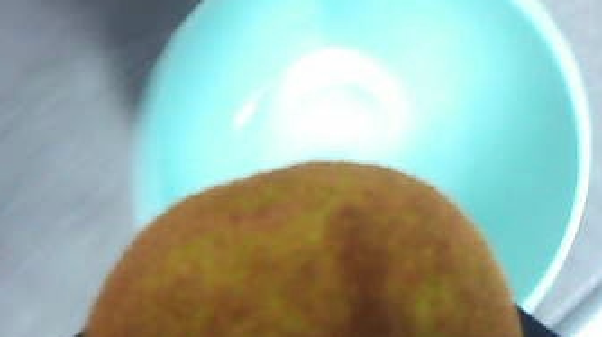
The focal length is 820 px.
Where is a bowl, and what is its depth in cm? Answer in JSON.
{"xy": [386, 47], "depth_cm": 26.5}
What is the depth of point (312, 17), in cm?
25.3
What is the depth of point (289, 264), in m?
0.09
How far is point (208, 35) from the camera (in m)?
0.23
